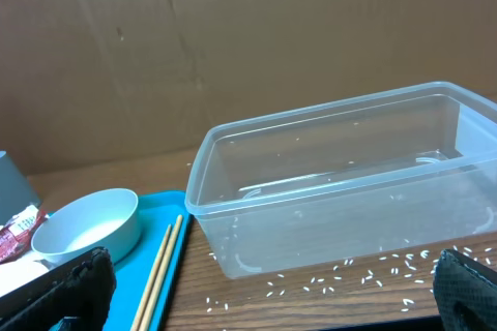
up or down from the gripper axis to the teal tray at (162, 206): down
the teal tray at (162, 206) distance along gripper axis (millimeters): 326
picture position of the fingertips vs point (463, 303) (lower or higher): higher
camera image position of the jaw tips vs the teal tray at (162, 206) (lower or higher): lower
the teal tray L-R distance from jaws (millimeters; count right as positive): -160
